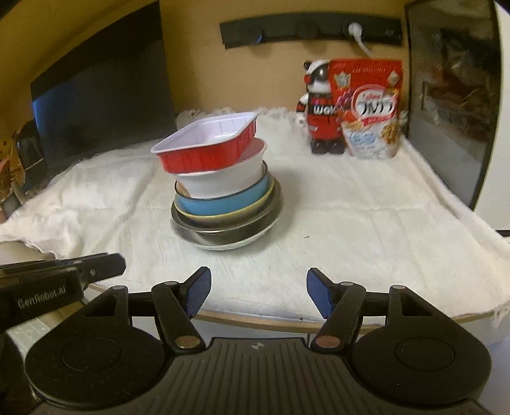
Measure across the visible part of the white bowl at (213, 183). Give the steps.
True size ≈ 11.8 cm
Opposite edges: (182, 193), (262, 157)
Apparent size = sqrt((262 - 182)^2 + (193 - 157)^2) = 88 px
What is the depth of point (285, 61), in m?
0.550
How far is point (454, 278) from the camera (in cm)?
23.6
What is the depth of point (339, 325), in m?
0.063
